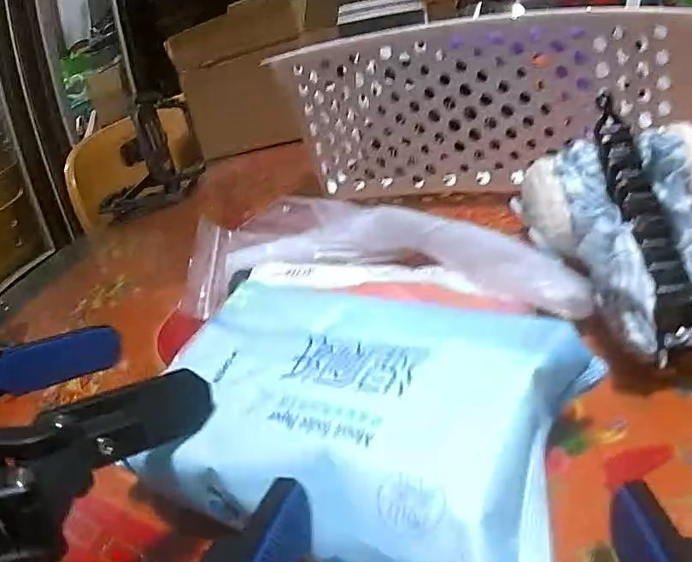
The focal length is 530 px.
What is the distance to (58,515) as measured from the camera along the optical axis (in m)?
0.094

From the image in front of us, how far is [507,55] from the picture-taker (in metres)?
0.264

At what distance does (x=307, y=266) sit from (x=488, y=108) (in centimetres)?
13.9

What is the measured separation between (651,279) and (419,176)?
207mm

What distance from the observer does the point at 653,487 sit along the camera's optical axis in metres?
0.123

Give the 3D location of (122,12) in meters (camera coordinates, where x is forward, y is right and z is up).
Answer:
(0.982, -0.521, 0.596)

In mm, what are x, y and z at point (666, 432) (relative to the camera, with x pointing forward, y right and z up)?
(138, 100, -47)

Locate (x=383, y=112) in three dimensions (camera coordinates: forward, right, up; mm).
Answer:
(327, 20, 109)

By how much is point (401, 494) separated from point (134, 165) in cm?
80.1

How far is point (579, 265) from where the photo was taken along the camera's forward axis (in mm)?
191

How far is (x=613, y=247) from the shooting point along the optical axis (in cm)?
17.0

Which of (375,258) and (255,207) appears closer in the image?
(375,258)

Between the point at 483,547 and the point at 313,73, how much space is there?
1.030 ft

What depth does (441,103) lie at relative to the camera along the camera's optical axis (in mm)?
301

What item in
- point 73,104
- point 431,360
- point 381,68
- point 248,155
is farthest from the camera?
point 73,104

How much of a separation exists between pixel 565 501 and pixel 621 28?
23.6 cm

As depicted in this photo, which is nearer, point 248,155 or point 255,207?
point 255,207

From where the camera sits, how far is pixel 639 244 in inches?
6.53

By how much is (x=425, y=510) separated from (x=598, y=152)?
170 mm

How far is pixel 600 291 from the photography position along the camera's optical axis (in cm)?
17.6

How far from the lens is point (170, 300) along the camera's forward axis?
13.35 inches

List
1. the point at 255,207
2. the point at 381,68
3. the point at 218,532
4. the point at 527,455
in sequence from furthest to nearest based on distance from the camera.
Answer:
the point at 255,207 > the point at 381,68 > the point at 218,532 > the point at 527,455

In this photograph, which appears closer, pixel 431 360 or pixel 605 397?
pixel 431 360
